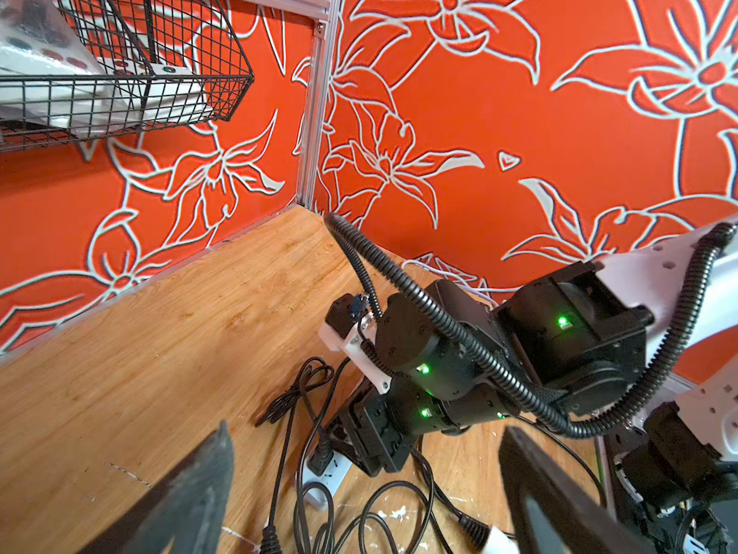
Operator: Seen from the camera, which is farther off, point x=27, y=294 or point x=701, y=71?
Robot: point x=701, y=71
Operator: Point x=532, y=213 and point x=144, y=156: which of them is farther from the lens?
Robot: point x=532, y=213
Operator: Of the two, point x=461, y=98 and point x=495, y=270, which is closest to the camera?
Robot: point x=461, y=98
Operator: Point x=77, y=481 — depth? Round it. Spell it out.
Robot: thirty centimetres
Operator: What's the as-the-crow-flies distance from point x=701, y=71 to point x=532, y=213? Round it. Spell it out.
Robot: twenty-nine centimetres
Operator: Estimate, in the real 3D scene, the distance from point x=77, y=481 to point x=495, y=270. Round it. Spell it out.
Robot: seventy-four centimetres
